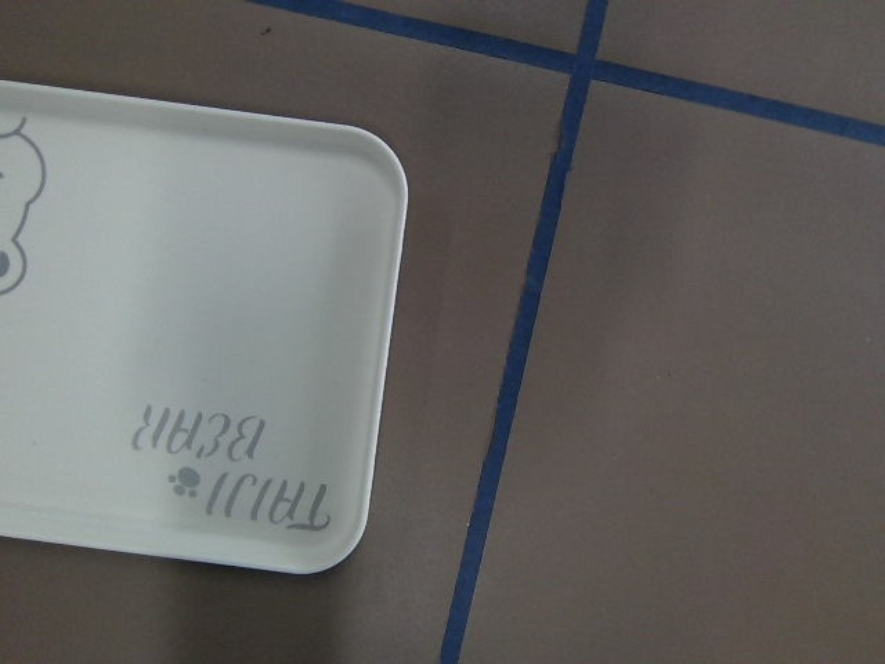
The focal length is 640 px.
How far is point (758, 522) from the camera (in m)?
0.337
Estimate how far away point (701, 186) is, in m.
0.327
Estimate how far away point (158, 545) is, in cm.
32.7
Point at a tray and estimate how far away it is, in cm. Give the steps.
Pixel: (201, 256)
Edges: (152, 553), (207, 108)
Size in the image = √((207 - 152)² + (553 - 108)²) = 448 px
Real size ≈ 22.6 cm
Distance = focal length × real size / size in the image = 640 × 22.6 / 448 = 32.3 cm
